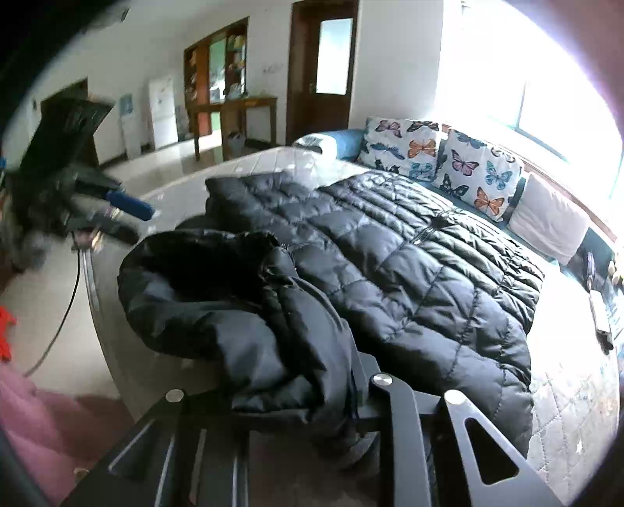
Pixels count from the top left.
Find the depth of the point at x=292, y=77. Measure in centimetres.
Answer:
199.3 centimetres or so.
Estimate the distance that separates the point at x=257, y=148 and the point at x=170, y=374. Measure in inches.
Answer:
My estimate is 126.3 inches.
